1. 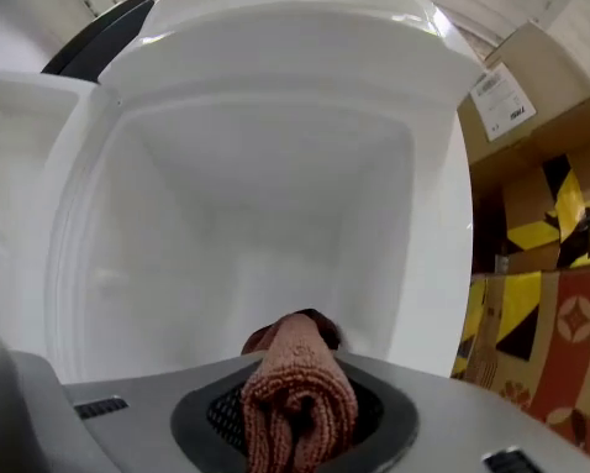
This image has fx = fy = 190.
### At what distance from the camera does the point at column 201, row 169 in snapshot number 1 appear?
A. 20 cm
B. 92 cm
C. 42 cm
A

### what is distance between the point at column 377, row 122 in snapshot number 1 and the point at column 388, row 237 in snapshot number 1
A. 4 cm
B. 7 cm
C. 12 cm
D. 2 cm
B

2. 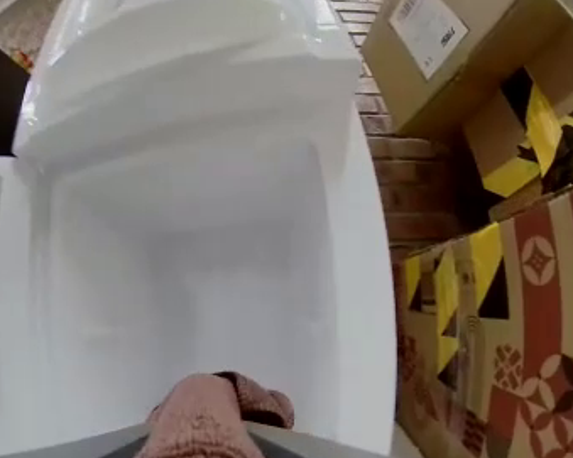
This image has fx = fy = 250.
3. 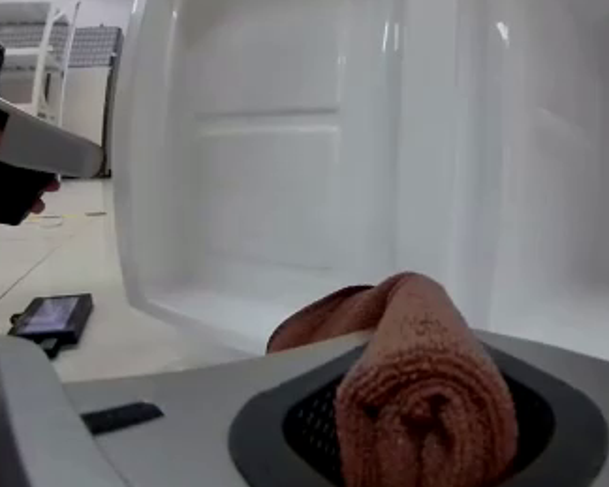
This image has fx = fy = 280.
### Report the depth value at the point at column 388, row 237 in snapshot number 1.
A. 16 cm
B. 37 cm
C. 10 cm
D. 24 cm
C

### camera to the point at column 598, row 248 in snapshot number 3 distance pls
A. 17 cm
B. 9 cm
A

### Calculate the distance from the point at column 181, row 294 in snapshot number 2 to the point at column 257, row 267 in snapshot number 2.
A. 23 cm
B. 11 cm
B

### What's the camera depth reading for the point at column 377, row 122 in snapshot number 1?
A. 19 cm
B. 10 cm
B

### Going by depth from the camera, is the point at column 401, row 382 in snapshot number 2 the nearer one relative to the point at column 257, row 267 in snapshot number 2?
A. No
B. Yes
A

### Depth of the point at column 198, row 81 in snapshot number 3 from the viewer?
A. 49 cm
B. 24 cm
B

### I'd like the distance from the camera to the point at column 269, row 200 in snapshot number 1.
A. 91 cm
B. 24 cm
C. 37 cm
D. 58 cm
B

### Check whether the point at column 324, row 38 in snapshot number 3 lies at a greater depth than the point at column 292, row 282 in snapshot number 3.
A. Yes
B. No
B

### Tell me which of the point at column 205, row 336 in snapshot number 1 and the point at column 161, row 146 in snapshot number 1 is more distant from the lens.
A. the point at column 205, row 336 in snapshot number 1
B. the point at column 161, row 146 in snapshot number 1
A

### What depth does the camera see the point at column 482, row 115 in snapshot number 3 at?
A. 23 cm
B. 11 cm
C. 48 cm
B

